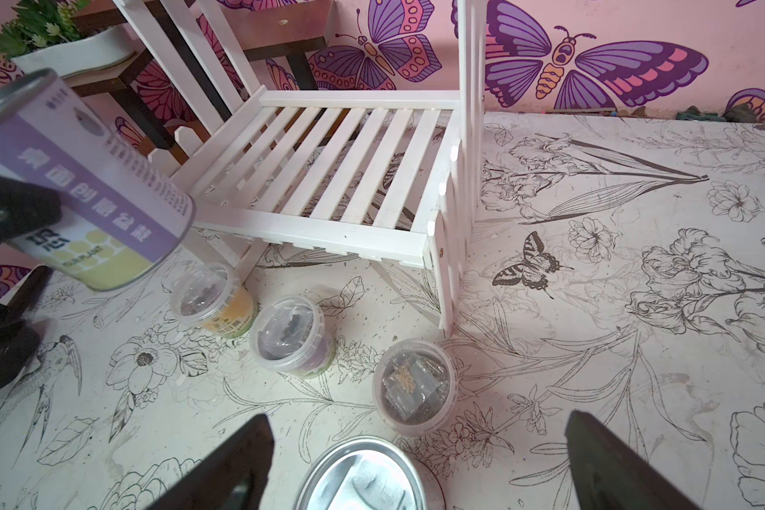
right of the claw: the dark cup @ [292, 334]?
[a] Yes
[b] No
b
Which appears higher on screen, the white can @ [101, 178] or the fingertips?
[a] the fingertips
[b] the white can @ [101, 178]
b
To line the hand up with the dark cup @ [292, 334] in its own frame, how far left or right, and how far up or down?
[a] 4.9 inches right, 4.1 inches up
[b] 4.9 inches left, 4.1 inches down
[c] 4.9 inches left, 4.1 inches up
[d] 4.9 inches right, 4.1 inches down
b
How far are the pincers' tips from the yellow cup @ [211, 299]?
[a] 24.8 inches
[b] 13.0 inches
b
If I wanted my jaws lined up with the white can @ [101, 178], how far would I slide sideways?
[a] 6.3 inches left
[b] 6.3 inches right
a
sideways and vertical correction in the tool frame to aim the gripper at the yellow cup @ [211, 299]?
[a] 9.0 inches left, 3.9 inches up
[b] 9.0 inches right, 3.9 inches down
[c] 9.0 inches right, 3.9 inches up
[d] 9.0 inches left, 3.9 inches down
d
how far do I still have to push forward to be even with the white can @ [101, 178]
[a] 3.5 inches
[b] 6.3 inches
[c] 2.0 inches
a
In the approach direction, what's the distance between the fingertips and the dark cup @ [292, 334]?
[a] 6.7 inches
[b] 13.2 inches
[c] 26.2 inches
a
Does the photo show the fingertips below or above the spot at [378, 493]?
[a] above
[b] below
a
